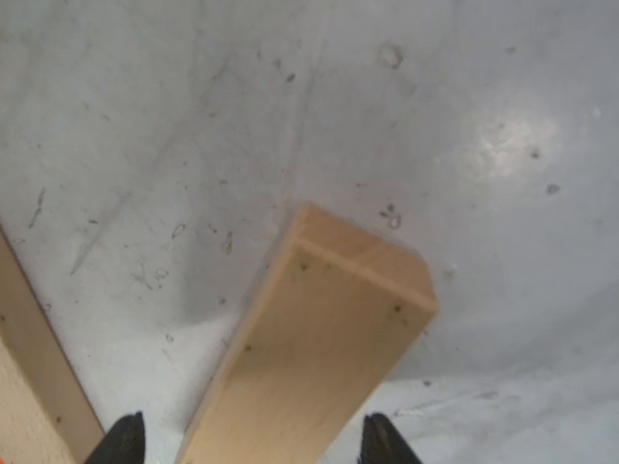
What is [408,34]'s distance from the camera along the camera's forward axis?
7.1 centimetres

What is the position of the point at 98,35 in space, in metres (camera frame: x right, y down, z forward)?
(-0.041, -0.035, 0.075)

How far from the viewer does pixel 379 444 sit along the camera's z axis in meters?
0.09

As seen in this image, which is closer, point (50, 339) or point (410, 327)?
point (410, 327)

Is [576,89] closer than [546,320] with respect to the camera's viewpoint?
Yes

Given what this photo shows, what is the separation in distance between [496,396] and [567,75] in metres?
0.07

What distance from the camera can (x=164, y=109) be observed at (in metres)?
0.08

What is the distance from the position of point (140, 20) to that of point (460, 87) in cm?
5.8

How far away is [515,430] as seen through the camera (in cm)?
11.4

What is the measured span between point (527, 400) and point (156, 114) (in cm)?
10.2

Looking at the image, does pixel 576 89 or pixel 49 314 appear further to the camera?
pixel 49 314

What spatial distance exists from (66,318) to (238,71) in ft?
0.27

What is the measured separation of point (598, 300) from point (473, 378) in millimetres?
30

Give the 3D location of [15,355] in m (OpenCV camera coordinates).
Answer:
(-0.076, 0.030, 0.103)

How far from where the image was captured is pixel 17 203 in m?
0.10

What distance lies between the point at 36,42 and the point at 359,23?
0.208 feet

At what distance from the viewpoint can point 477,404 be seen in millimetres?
111

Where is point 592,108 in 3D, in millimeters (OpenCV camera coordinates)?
(46, -19, 75)

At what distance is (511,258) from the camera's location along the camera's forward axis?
0.09 metres

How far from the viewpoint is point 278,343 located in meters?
0.09

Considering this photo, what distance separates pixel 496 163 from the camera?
8.1cm
